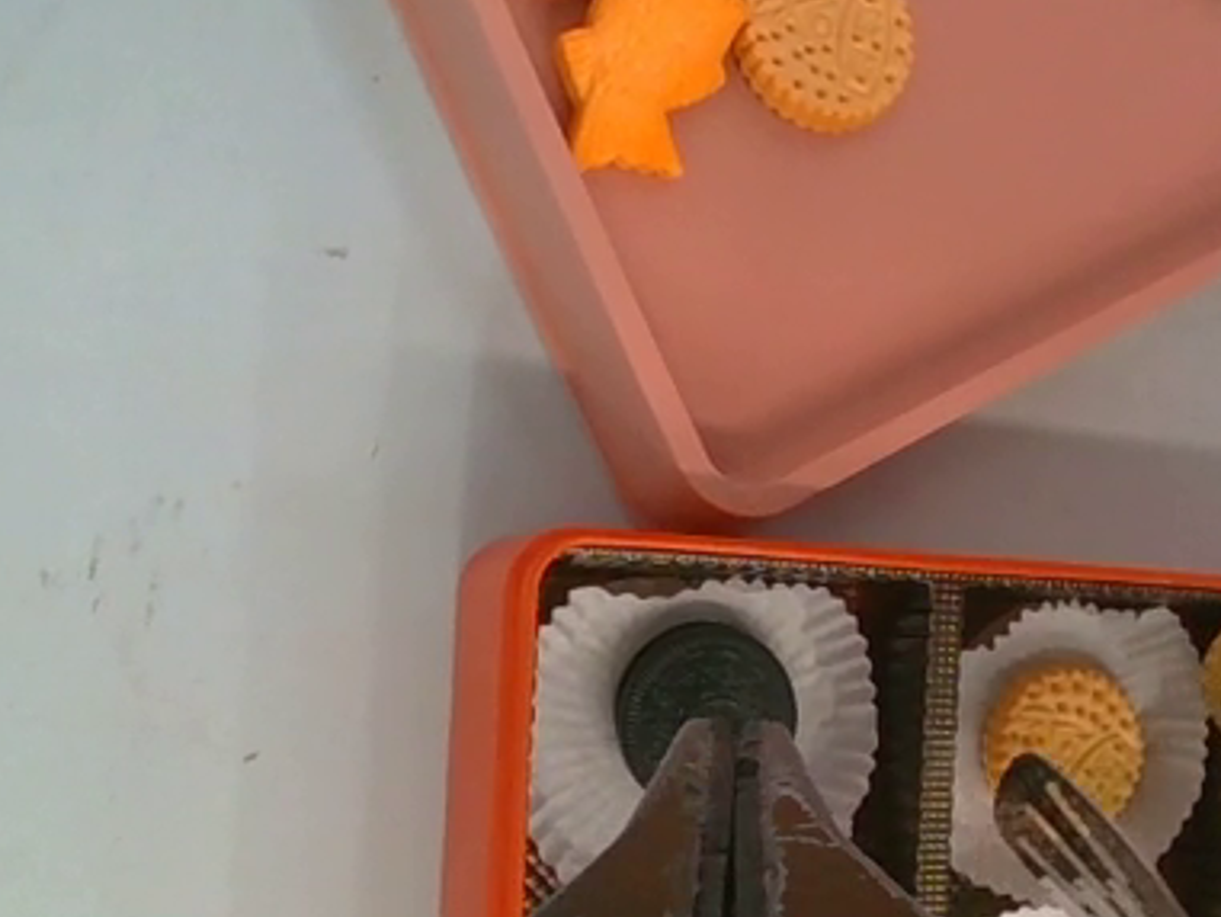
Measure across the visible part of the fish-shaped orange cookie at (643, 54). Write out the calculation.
Physical size ~ 3.4 cm
Edges: (583, 26), (716, 88)
Size in the image = sqrt((716 - 583)**2 + (88 - 26)**2) = 147 px
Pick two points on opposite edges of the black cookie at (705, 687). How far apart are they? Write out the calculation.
Physical size ~ 4.2 cm
Edges: (617, 718), (777, 662)
Size in the image = sqrt((777 - 617)**2 + (718 - 662)**2) = 170 px
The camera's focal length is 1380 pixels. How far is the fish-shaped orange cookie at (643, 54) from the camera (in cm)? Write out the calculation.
Distance from the camera = focal length * physical size / size in the image = 1380 * 3.4 / 147 = 31.9 cm
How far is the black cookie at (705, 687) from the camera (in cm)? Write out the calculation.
Distance from the camera = focal length * physical size / size in the image = 1380 * 4.2 / 170 = 34.1 cm
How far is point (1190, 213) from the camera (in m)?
0.40
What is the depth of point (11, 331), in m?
0.29
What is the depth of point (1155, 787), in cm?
38.8
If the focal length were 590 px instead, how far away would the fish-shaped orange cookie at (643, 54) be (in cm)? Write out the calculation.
Distance from the camera = focal length * physical size / size in the image = 590 * 3.4 / 147 = 13.6 cm
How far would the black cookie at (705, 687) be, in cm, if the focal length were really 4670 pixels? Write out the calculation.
Distance from the camera = focal length * physical size / size in the image = 4670 * 4.2 / 170 = 115.4 cm
